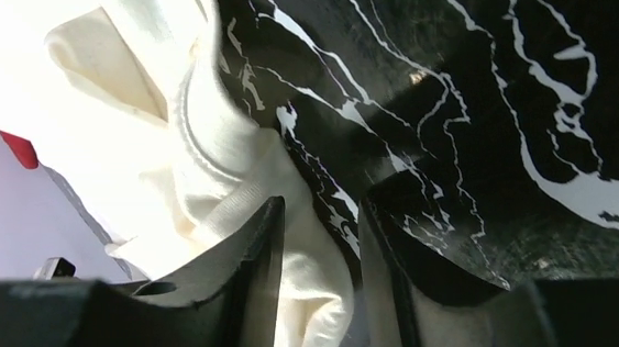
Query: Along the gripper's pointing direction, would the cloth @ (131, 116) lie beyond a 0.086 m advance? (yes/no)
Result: no
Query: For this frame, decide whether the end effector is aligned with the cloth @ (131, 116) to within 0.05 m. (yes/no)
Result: no
